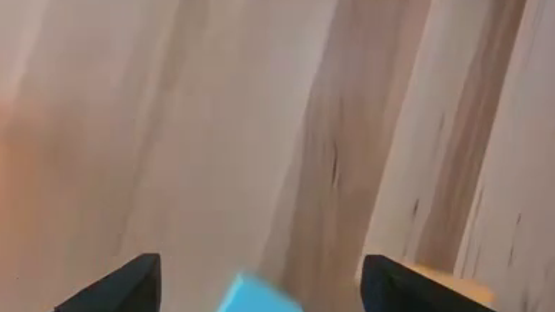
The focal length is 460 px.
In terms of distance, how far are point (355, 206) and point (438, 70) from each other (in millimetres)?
76

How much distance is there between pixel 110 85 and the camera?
8.51 inches

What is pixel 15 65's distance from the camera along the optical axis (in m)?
0.212

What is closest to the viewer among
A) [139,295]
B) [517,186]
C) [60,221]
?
[139,295]

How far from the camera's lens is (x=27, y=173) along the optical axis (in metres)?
0.207

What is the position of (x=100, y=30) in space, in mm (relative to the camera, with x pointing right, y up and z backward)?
(-85, 60, -219)

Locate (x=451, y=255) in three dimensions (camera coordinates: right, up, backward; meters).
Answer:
(0.081, -0.047, -0.223)

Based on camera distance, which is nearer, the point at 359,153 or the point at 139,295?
the point at 139,295

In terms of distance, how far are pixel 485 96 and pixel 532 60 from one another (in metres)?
0.029

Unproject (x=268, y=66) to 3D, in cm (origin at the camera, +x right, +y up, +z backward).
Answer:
(-0.5, 4.2, -22.5)

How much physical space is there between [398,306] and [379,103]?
0.150 m

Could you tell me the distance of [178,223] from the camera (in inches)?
8.34

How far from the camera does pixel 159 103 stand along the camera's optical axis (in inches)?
8.56

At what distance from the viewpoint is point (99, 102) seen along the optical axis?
8.45 inches

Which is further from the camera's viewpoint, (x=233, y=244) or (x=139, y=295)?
(x=233, y=244)

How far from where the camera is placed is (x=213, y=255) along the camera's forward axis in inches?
8.34

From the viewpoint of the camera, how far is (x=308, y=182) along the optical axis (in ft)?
0.724

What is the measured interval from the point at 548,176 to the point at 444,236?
2.27 inches

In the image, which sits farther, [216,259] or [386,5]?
[386,5]

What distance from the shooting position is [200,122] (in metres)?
0.219

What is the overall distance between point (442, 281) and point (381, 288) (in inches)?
4.88

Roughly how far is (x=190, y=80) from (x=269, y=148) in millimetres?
49

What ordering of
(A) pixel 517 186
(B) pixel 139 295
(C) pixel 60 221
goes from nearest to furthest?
(B) pixel 139 295, (C) pixel 60 221, (A) pixel 517 186
